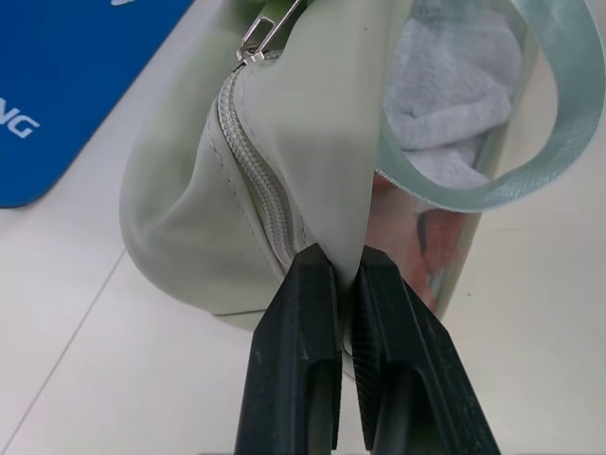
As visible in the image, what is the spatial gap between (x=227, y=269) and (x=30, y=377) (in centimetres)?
23.4

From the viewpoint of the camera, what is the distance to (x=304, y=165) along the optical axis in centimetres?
8.0

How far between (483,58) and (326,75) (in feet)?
0.511

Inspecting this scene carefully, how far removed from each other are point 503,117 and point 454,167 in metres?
0.048

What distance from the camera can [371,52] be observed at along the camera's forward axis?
82 millimetres

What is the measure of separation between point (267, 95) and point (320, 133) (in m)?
0.019

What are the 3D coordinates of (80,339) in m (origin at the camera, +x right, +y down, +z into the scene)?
(-0.157, 0.078, 0.263)

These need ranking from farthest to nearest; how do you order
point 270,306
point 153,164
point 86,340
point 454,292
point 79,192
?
point 79,192 → point 86,340 → point 454,292 → point 153,164 → point 270,306

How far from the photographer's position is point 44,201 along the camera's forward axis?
33.4 centimetres

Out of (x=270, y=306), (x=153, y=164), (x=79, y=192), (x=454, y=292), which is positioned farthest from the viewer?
(x=79, y=192)

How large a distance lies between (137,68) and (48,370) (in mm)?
275

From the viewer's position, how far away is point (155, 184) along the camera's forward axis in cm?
11.2

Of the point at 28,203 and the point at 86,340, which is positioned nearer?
the point at 86,340

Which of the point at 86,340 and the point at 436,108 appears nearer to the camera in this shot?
the point at 436,108

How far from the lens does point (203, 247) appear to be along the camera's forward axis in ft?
0.380

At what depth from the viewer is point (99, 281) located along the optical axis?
27.8 cm

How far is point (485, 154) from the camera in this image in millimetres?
199

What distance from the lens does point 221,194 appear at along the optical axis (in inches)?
3.93

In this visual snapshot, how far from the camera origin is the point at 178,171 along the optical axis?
0.377 feet

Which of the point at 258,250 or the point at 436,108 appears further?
the point at 436,108

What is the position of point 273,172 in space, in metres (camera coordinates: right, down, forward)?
(-0.007, -0.014, 0.092)

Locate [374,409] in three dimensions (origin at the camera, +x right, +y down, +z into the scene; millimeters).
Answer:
(13, 32, 67)

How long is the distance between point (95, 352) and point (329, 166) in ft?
0.822
